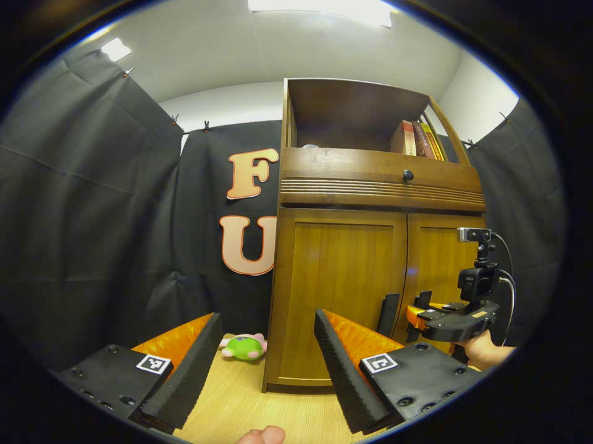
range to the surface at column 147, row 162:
68 cm.
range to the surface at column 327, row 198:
39 cm.
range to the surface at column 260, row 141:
106 cm.
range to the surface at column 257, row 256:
90 cm.
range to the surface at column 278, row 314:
36 cm.
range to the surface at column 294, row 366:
34 cm.
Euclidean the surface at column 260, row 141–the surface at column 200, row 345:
117 cm.
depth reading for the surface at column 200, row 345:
8 cm.
